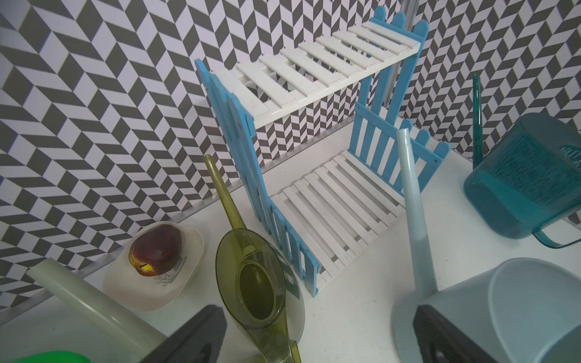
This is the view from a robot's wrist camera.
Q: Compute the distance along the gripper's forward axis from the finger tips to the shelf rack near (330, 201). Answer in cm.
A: It's 35.0 centimeters.
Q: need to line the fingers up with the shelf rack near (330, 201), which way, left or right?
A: Hmm, right.
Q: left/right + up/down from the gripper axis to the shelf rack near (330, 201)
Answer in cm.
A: Move 6.8 centimeters to the right and 15.2 centimeters down.
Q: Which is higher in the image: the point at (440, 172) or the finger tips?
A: The point at (440, 172) is higher in the image.
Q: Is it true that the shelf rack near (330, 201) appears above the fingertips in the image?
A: Yes.
